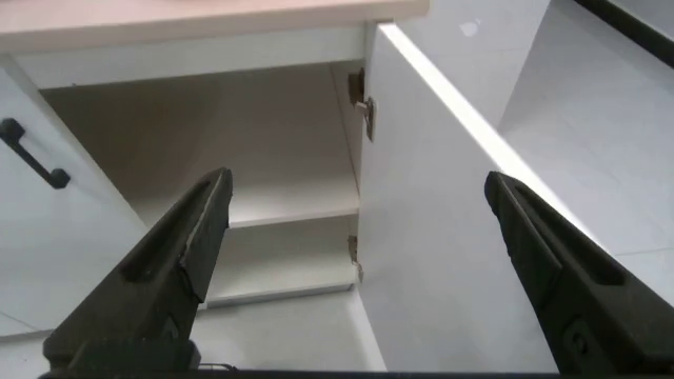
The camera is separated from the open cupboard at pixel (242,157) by 73.1 centimeters.
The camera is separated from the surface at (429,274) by 38.8 centimeters.
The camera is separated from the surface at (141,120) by 80.0 centimeters.
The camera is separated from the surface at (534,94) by 159.6 centimeters.
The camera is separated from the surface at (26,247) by 58.9 centimeters.
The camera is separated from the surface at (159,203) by 65.9 centimeters.
